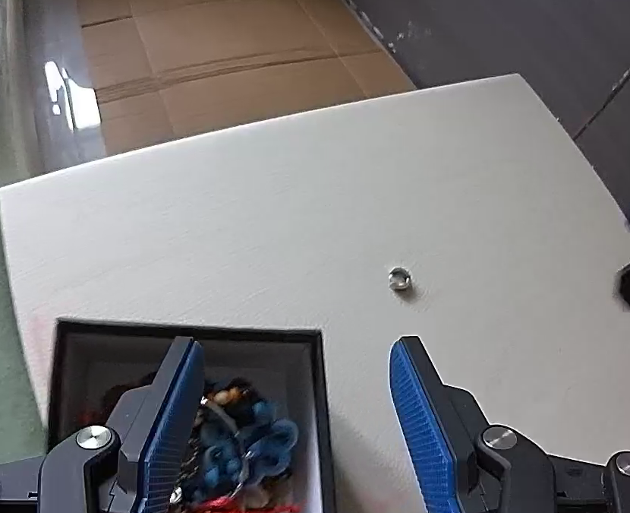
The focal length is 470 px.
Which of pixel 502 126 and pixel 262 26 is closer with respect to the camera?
pixel 502 126

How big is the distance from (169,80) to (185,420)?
2.971 feet

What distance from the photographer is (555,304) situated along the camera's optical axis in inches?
11.29

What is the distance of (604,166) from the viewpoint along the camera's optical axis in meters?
0.664

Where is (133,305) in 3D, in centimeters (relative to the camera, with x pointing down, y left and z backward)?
(2.6, 9.1, -22.2)

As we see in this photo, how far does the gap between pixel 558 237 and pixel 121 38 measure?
0.962m

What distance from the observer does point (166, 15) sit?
951 mm

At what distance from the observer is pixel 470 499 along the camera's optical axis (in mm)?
65

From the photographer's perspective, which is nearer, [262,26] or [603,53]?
[603,53]

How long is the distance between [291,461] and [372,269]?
0.120m

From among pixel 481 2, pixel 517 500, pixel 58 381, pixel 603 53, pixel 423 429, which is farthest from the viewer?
pixel 481 2

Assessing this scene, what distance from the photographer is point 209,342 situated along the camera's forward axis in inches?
6.84

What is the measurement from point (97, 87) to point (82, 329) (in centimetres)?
83.1

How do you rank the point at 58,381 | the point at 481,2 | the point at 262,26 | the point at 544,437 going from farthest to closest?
1. the point at 262,26
2. the point at 481,2
3. the point at 544,437
4. the point at 58,381

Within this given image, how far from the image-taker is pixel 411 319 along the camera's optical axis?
258mm

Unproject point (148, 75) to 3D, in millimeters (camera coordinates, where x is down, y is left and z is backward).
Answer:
(-366, 339, -861)

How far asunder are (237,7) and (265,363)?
1067 millimetres

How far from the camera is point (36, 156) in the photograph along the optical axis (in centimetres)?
55.0

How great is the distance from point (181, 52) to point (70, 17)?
31.4cm

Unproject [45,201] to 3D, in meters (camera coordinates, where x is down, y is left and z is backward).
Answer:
(-0.030, 0.152, -0.232)

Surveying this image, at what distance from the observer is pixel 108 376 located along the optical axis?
17.2 centimetres

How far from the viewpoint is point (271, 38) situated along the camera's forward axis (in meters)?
0.984
